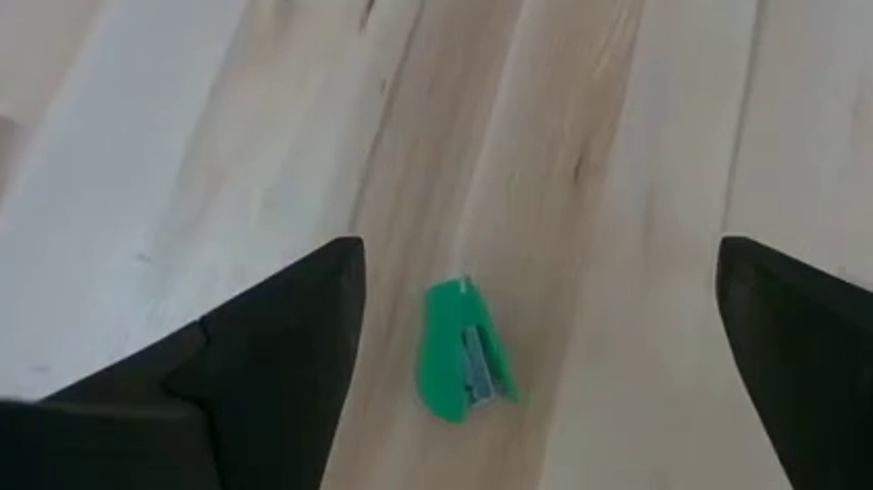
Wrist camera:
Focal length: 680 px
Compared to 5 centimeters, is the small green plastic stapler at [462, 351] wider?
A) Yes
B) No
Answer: B)
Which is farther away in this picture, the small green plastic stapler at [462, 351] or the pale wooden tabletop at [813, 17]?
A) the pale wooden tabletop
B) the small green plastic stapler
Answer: A)
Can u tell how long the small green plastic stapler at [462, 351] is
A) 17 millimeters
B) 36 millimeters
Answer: B)
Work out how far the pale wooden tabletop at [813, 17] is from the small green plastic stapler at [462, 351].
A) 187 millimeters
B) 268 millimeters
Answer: A)
